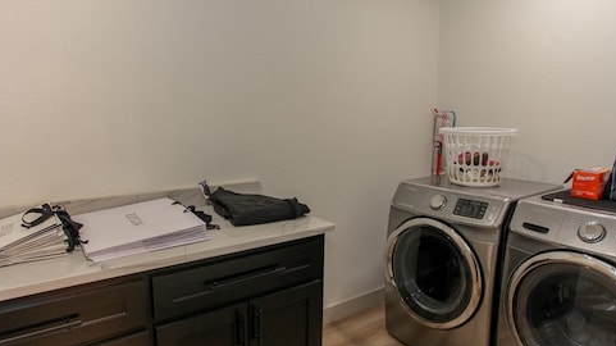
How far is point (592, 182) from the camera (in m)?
1.877
